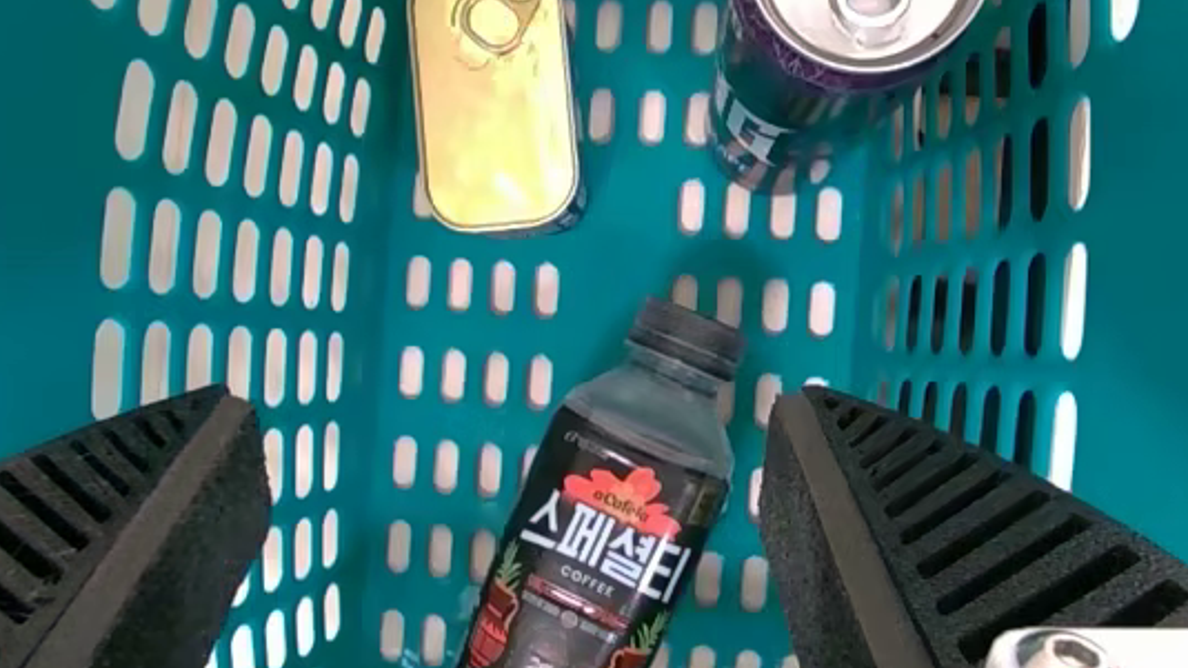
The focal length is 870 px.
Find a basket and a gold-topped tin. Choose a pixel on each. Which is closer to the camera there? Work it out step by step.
Basket: pixel (143, 191), depth ≈ 22.7 cm
Gold-topped tin: pixel (498, 136), depth ≈ 30.4 cm
Compare the depths: 22.7 < 30.4
Closer to the camera: basket
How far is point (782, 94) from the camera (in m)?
0.215
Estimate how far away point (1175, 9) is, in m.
0.164
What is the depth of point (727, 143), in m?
0.295
